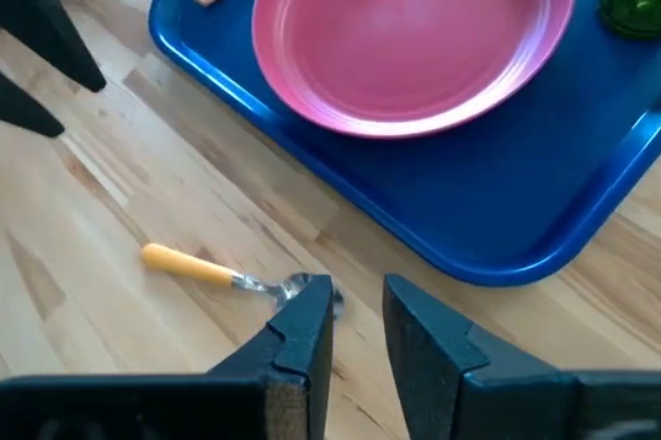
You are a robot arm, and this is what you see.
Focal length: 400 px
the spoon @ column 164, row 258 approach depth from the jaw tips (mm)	214
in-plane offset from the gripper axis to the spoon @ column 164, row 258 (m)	left by 0.149, down by 0.094
